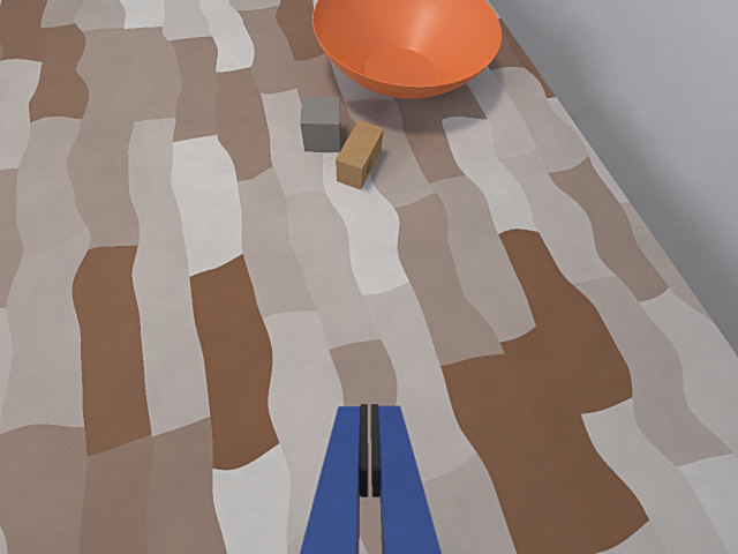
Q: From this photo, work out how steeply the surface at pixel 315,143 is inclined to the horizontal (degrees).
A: 90
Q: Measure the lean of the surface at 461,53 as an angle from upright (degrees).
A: 50
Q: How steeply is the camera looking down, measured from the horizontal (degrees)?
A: 66
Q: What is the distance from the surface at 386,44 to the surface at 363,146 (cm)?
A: 22
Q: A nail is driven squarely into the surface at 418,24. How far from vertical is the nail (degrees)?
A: 39
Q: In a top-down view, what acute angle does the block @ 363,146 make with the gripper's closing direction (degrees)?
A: 67
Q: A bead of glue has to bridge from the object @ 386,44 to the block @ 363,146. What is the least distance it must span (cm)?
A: 4
